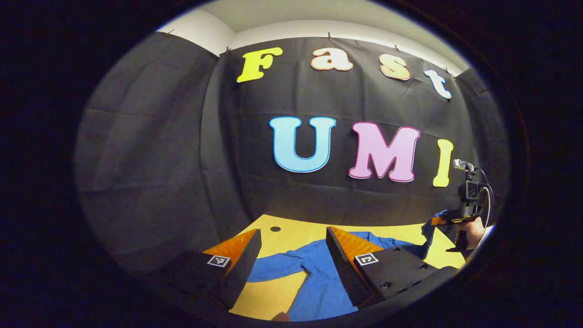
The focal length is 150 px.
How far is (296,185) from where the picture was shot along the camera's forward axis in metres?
0.80

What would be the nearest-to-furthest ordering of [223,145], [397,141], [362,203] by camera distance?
1. [397,141]
2. [362,203]
3. [223,145]

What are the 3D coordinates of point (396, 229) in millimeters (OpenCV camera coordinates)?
(603, 407, 602)

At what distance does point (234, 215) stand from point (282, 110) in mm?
877

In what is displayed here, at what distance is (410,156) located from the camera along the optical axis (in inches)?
22.46

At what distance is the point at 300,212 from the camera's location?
2.727ft

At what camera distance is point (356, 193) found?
28.06 inches

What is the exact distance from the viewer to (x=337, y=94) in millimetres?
652

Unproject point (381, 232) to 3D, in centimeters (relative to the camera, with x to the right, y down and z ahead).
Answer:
(49.1, 40.6, 60.9)

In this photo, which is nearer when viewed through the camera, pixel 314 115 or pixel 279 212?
pixel 314 115

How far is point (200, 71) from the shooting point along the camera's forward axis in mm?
636

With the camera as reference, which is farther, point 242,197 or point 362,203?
point 242,197

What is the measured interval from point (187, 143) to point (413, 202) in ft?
4.61

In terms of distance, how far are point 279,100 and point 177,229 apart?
106.5 centimetres

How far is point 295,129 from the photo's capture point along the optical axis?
0.74 metres

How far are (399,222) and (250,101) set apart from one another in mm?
1236

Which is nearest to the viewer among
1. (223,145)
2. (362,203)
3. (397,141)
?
(397,141)

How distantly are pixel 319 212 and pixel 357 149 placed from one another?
17.56 inches

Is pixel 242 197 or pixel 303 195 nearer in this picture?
pixel 303 195

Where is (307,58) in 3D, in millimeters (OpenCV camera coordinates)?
(92, -740, 647)

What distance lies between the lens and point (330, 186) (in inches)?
29.42

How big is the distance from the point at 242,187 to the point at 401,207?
1.01 metres

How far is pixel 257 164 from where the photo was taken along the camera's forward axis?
838mm
